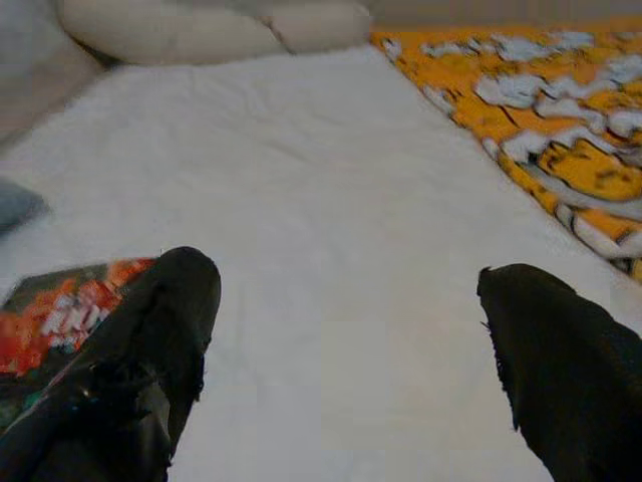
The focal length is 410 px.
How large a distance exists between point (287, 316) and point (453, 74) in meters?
0.686

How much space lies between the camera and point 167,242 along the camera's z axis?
436mm

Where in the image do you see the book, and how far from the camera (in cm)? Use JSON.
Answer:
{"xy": [60, 311], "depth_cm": 34.4}

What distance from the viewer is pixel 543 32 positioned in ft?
3.572

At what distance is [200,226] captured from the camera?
0.458m

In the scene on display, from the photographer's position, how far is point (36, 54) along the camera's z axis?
2.696 feet

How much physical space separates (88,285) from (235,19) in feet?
2.901

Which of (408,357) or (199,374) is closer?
(199,374)

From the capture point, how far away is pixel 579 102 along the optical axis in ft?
2.186

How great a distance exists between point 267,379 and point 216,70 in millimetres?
830

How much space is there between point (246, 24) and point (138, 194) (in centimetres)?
69.7

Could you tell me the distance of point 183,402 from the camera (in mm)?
75

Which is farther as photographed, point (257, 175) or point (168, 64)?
point (168, 64)

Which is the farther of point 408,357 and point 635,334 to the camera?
point 408,357

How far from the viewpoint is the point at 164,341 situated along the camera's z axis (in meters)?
0.072

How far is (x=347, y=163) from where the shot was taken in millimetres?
565

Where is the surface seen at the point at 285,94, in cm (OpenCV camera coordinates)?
(-6.8, -27.8, 79.8)

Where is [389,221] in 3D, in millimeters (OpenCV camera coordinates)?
(78, -16, 453)
